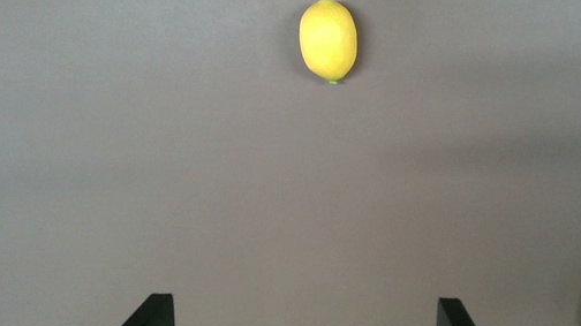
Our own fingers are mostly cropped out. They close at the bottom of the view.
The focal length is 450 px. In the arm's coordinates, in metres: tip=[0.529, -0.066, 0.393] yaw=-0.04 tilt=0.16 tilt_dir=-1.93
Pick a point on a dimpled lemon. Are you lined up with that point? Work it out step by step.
Dimpled lemon: at (326, 22)
Going straight down, the gripper lands at: (341, 125)
Gap right in the picture ≈ -0.012 m
Gap up in the picture ≈ 0.120 m
Picture right, in the arm's axes = (cos(yaw), sin(yaw)) = (cos(-0.04), sin(-0.04)) = (0.999, -0.040)
Picture up, in the arm's axes = (-sin(yaw), cos(yaw)) = (0.040, 0.999)
Move = gap right × picture right + gap up × picture up = -0.012 × (0.999, -0.040) + 0.120 × (0.040, 0.999) = (-0.007, 0.120) m
New position = tip + move = (0.529, -0.066) + (-0.007, 0.120) = (0.522, 0.054) m
Length of the move = √((-0.007)² + 0.120²) = 0.120 m
Lined up (within 0.02 m)? 0.120 ≥ 0.02, so no
